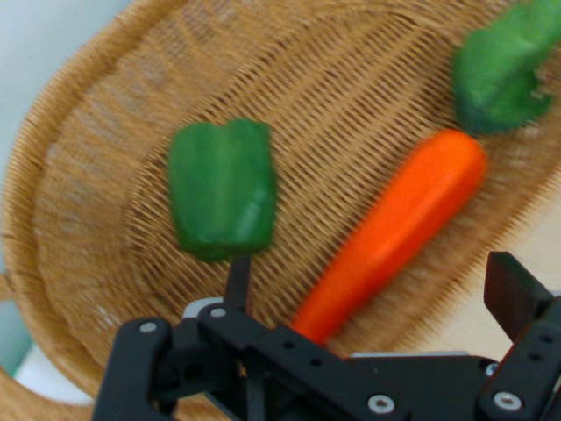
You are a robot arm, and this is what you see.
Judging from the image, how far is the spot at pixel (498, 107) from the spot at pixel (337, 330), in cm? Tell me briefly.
I'd say 16.6 cm.

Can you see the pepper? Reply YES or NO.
YES

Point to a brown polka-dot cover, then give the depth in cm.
I don't see any brown polka-dot cover in this image.

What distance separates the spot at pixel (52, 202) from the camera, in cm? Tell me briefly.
Close to 32.6 cm.

